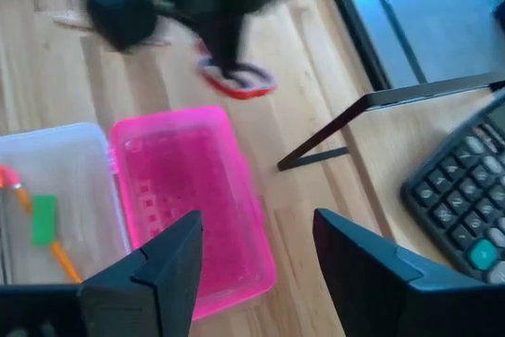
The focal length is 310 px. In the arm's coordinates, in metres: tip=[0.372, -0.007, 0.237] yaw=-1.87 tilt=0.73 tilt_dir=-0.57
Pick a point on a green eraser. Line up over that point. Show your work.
Green eraser: at (43, 201)
Spot straight below the gripper: (191, 258)
Error right in the image: about -0.151 m
Error up in the image: about 0.050 m
Image right, in the arm's axes = (cos(yaw), sin(yaw)) = (cos(-1.87), sin(-1.87)) = (-0.295, -0.956)
Image up, in the arm's axes = (-sin(yaw), cos(yaw)) = (0.956, -0.295)
Move = error right * image right + error up * image up = -0.151 * (-0.295, -0.956) + 0.050 * (0.956, -0.295) = (0.092, 0.130) m
Target = tip + move = (0.372, -0.007) + (0.092, 0.130) = (0.464, 0.123) m
Length of the move = sqrt(0.092^2 + 0.130^2) = 0.159 m
Already lined up (within 0.02 m)? 0.159 >= 0.02, so no
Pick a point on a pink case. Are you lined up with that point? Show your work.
Pink case: at (182, 167)
Spot straight below the gripper: (191, 258)
Error right in the image: about -0.016 m
Error up in the image: about 0.103 m
Image right, in the arm's axes = (cos(yaw), sin(yaw)) = (cos(-1.87), sin(-1.87)) = (-0.295, -0.956)
Image up, in the arm's axes = (-sin(yaw), cos(yaw)) = (0.956, -0.295)
Move = error right * image right + error up * image up = -0.016 * (-0.295, -0.956) + 0.103 * (0.956, -0.295) = (0.103, -0.015) m
Target = tip + move = (0.372, -0.007) + (0.103, -0.015) = (0.475, -0.022) m
Length of the move = sqrt(0.103^2 + (-0.015)^2) = 0.104 m
Lined up (within 0.02 m)? 0.104 >= 0.02, so no
